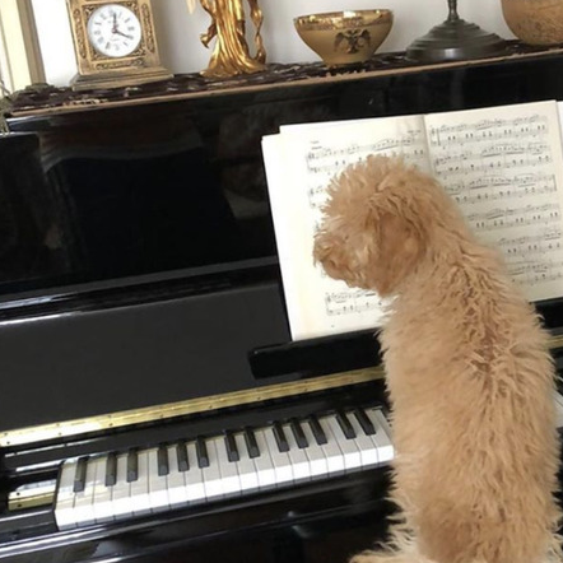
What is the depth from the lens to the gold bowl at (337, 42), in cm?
175.9
